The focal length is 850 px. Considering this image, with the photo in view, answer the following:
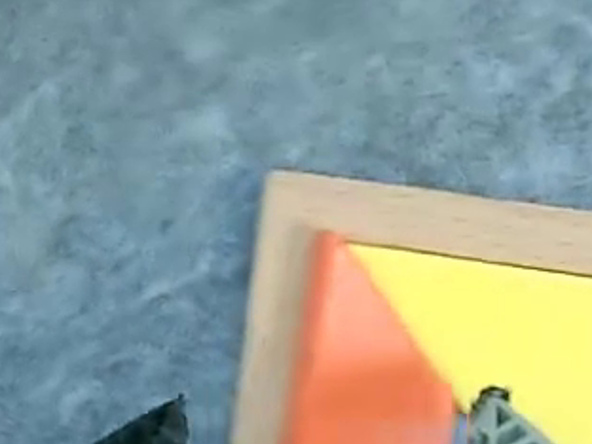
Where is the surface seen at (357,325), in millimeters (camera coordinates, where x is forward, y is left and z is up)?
(135, -10, -16)

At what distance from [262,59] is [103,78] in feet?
0.088

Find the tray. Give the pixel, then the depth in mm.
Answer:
[279, 310], 137 mm

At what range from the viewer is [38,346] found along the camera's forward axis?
0.145 meters

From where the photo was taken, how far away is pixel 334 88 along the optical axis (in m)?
0.144

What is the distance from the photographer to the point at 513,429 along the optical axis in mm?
116

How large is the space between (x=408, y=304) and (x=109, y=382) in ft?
0.174

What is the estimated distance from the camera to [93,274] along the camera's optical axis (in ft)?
0.476

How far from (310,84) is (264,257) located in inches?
1.18

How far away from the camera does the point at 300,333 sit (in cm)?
13.7

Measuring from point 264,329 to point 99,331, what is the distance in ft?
0.099

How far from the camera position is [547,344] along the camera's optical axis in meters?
0.135

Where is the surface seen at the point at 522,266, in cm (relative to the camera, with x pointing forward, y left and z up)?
(13.6, -3.5, -0.7)

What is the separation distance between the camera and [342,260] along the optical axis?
0.135m

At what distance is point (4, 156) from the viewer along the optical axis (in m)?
0.145
